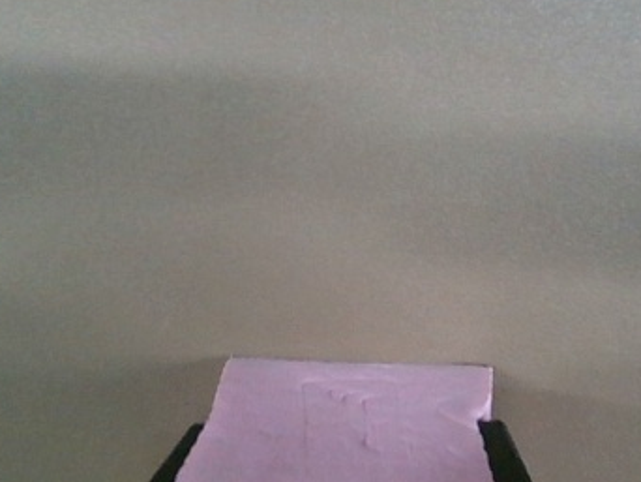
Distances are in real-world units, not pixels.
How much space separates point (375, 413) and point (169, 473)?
41mm

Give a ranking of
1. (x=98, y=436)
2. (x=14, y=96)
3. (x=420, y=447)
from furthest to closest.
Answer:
(x=98, y=436)
(x=14, y=96)
(x=420, y=447)

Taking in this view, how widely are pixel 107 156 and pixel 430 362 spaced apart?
0.089 meters

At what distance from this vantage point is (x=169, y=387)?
18.5 cm

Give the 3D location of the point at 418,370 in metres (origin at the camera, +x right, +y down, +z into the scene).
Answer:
(0.023, 0.030, 0.172)

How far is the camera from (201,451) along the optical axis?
14.2cm

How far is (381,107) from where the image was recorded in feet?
0.517

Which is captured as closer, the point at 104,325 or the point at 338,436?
the point at 338,436

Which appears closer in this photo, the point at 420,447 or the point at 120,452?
the point at 420,447

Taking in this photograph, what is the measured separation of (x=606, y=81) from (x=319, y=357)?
9.2cm

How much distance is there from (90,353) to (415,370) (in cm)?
7.9

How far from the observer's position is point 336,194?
165mm

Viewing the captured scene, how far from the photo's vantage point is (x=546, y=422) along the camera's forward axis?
6.98 inches

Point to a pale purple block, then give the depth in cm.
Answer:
(338, 481), 13.0 cm

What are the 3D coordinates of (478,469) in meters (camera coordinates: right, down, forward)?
(0.029, 0.041, 0.132)

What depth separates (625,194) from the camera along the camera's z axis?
158 millimetres

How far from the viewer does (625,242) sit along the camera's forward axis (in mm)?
161

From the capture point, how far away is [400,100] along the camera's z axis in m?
0.157
